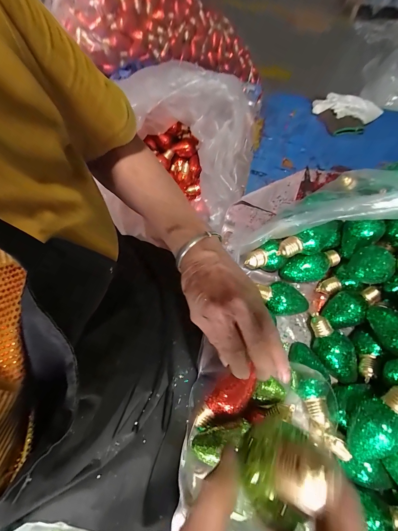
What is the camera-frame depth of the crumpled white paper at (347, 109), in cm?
58.3
